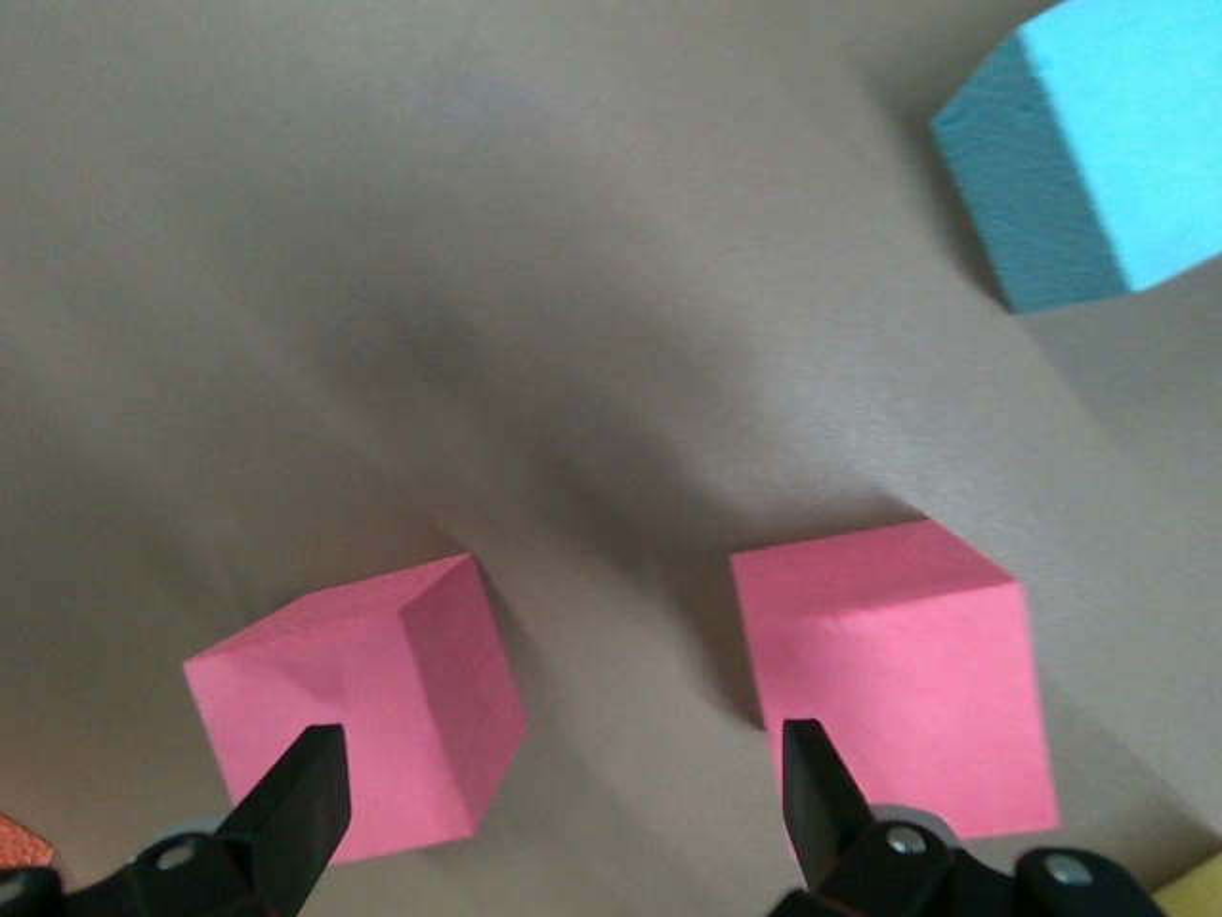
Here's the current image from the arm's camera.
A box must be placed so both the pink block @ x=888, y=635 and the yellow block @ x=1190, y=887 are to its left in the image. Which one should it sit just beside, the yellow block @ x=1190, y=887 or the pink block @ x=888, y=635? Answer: the yellow block
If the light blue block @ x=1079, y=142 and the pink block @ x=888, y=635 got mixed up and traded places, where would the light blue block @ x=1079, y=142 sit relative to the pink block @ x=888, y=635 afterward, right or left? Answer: left
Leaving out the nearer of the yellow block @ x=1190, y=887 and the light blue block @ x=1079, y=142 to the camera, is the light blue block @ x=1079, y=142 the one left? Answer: no
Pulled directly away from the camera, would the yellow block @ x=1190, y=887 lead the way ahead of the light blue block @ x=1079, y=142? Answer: yes
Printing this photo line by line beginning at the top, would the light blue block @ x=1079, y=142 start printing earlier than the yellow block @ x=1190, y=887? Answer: yes
